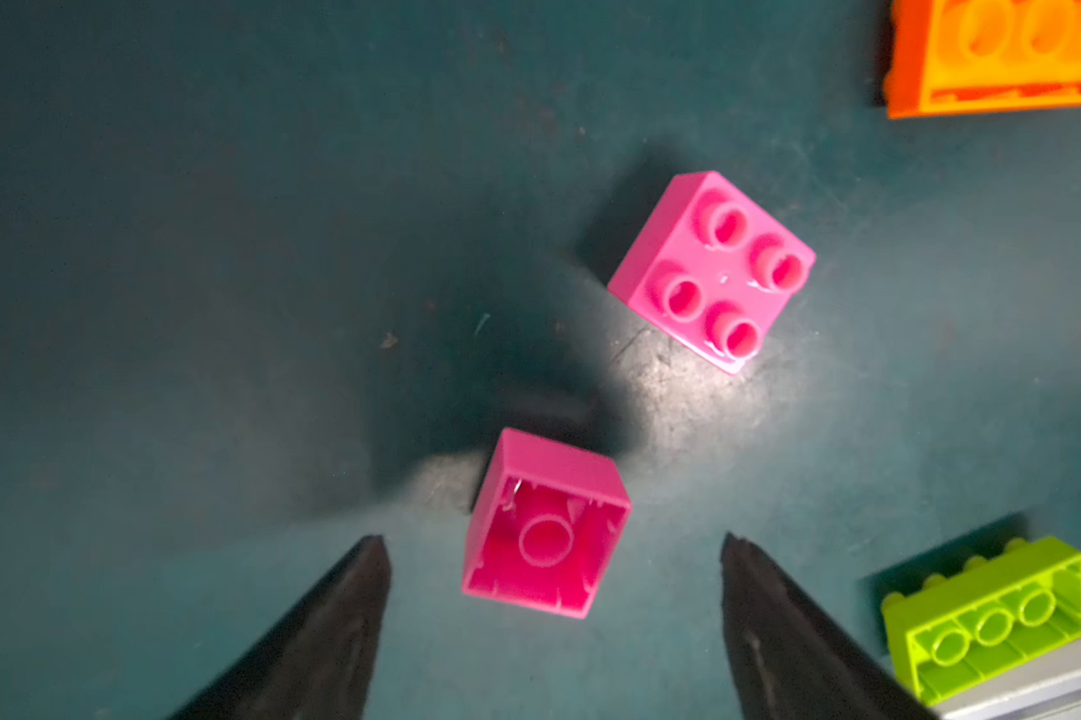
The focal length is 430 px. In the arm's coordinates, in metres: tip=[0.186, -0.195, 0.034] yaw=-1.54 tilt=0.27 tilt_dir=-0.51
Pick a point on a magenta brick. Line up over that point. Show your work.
Magenta brick: pixel (544, 528)
Spot straight below the gripper: (557, 556)
Offset right in the image ≈ -0.003 m
Offset up in the image ≈ 0.004 m
Image right, in the arm's axes = (cos(yaw), sin(yaw)) = (cos(-1.54), sin(-1.54)) = (0.031, -1.000)
Image up, in the arm's axes = (-sin(yaw), cos(yaw)) = (1.000, 0.031)
Move = offset right · image right + offset up · image up = -0.003 · (0.031, -1.000) + 0.004 · (1.000, 0.031) = (0.004, 0.003) m
New position = tip + move = (0.186, -0.195) + (0.004, 0.003) = (0.190, -0.192) m
Length of the move = √(0.004² + 0.003²) = 0.005 m
Already lined up (within 0.02 m)? 0.005 < 0.02, so yes
